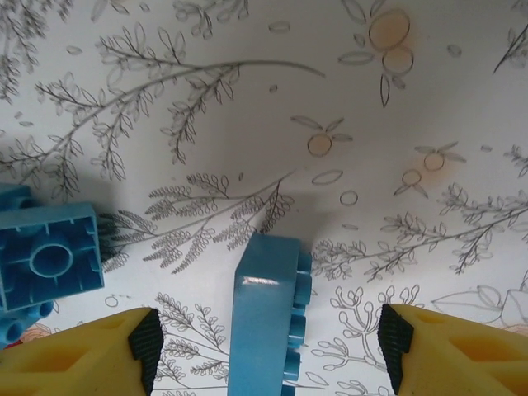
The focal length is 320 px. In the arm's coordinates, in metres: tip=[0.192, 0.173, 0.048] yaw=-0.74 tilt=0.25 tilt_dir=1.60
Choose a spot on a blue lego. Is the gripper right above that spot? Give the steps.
Blue lego: pixel (266, 313)
Going straight down, the gripper lands at: (273, 309)
Offset right in the image ≈ -0.002 m
Offset up in the image ≈ -0.002 m
Image right, in the arm's axes = (cos(yaw), sin(yaw)) = (cos(-0.74), sin(-0.74)) = (0.738, -0.674)
Image up, in the arm's axes = (-sin(yaw), cos(yaw)) = (0.674, 0.738)
Move = offset right × image right + offset up × image up = -0.002 × (0.738, -0.674) + (-0.002) × (0.674, 0.738) = (-0.003, 0.000) m
Goal = tip + move = (0.192, 0.173) + (-0.003, 0.000) = (0.189, 0.173) m
Distance to move = √((-0.003)² + 0.000²) = 0.003 m
Lined up (within 0.02 m)? 0.003 < 0.02, so yes
